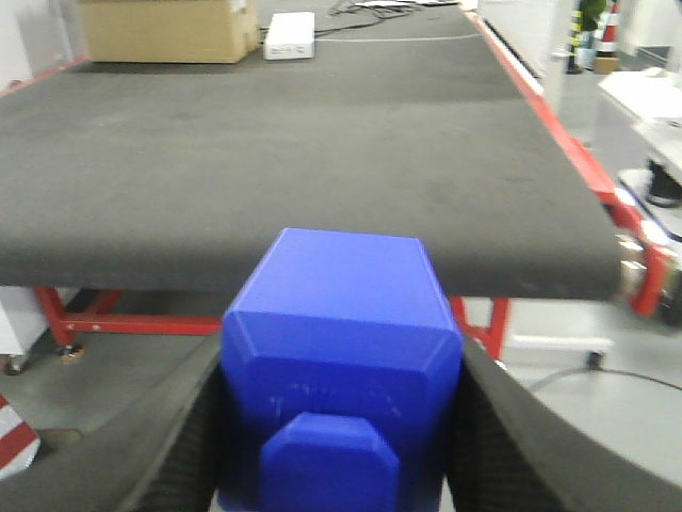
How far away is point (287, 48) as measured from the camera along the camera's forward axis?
1578 millimetres

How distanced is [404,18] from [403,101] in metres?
1.177

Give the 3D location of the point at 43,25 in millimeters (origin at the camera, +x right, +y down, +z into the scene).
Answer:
(-882, -630, 1572)

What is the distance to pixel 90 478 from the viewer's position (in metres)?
0.066

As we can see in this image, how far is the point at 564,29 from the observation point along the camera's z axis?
1091 mm

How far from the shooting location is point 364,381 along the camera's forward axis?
0.297ft

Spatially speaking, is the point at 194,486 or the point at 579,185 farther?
the point at 579,185

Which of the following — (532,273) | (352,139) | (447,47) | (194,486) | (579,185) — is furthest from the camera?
(447,47)

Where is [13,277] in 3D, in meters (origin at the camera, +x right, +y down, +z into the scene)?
(-0.445, 0.053, 0.721)

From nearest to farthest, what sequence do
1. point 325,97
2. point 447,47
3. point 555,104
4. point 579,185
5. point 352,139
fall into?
point 579,185 → point 352,139 → point 555,104 → point 325,97 → point 447,47

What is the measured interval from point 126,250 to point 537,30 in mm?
1070

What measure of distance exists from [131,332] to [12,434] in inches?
27.31

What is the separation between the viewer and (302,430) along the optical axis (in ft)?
0.294

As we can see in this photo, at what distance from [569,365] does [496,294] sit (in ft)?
3.510

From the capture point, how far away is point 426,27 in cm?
198.5

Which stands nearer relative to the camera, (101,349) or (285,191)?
(285,191)

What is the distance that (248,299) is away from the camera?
0.105 metres

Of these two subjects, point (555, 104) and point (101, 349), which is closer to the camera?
point (555, 104)

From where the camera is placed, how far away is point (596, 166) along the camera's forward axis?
80.8 centimetres

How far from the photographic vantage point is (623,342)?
1654 millimetres

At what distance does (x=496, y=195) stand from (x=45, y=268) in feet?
2.053

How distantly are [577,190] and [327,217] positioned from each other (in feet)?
1.165

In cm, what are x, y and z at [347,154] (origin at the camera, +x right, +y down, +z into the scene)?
(1.0, -14.7, 91.8)
